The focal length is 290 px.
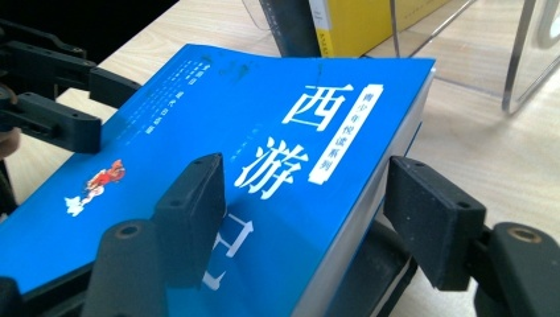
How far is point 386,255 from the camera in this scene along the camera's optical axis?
10.8 cm

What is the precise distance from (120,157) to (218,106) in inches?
2.34

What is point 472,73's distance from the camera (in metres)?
0.190

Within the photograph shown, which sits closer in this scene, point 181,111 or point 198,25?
point 181,111

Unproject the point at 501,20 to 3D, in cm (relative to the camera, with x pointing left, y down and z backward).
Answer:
(-16.3, -10.1, -21.0)

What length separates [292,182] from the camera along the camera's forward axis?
107mm

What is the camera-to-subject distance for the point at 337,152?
109mm

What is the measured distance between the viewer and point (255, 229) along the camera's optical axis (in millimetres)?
95

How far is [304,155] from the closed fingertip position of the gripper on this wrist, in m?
0.008

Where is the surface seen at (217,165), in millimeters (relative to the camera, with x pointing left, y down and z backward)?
(18, 2, -85)

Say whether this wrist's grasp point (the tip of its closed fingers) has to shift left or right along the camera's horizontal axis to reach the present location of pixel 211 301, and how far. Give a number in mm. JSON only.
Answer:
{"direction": "left", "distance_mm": 27}

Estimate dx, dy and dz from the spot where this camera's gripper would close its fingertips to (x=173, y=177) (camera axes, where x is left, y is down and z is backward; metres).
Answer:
(0.057, 0.002, -0.017)

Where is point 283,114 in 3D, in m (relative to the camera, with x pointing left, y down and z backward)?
(-0.002, -0.020, -0.131)

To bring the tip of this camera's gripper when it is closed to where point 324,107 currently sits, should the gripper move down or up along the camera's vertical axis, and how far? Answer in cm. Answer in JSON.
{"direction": "up", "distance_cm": 2.8}

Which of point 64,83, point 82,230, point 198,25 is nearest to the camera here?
point 82,230

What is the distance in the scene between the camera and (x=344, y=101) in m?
0.110

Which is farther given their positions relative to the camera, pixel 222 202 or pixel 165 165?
pixel 165 165

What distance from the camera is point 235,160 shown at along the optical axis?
12.2cm

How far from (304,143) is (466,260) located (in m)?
0.068

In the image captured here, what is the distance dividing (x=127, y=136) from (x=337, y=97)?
0.392 ft

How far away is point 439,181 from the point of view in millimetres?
75

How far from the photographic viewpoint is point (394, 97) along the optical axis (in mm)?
114

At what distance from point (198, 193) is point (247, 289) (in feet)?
0.097

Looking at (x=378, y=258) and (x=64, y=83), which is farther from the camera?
(x=64, y=83)

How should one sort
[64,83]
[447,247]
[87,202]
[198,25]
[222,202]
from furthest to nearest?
[198,25] → [64,83] → [87,202] → [222,202] → [447,247]

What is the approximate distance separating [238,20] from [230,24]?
0.037ft

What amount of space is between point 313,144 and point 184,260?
0.067m
